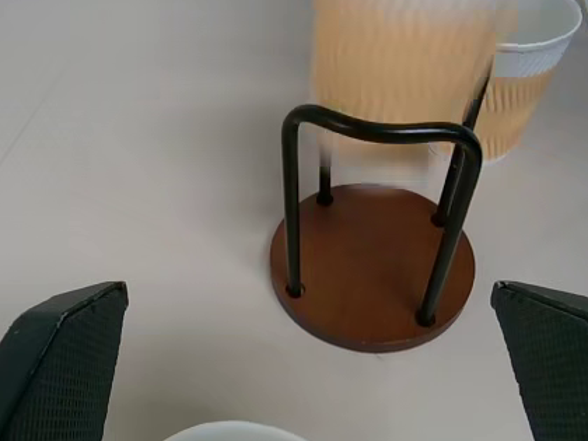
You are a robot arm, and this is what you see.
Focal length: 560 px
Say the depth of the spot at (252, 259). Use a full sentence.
The spot at (252, 259) appears at a camera distance of 29.8 cm.

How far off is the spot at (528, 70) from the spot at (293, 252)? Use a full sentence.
The straight-line distance between the spot at (293, 252) and the spot at (528, 70) is 15.4 cm.

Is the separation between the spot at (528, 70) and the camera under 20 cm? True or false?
false

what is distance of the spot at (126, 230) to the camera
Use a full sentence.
The estimated depth of the spot at (126, 230) from the camera is 31.4 cm.

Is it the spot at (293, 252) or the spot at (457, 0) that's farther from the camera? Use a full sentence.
As for the spot at (293, 252) and the spot at (457, 0), the farther away is the spot at (293, 252).

